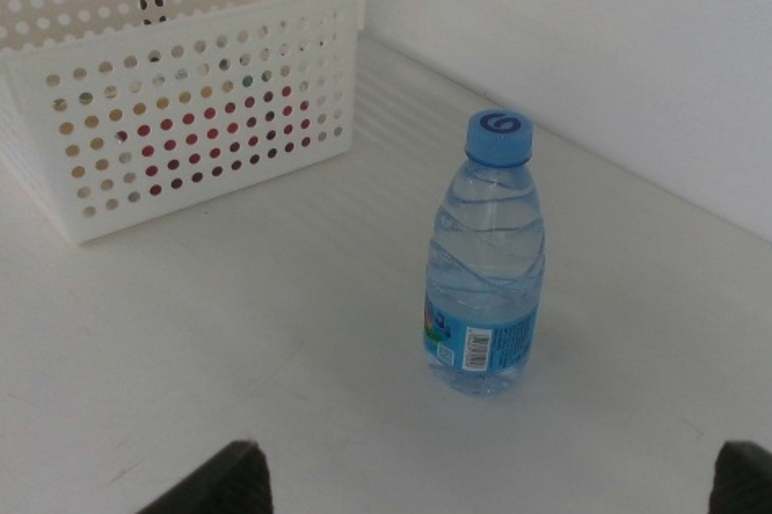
I'd like the distance from the camera to the bottle. Give it in millimetres. No need to be exact.
Somewhere near 370 mm.
Width of the bottle greater than 40 mm?
Yes
Find the distance between the bottle at (485, 260) and the dustbin at (178, 113). Give it in millimetres. No need to be exact.
About 263 mm, straight-line.
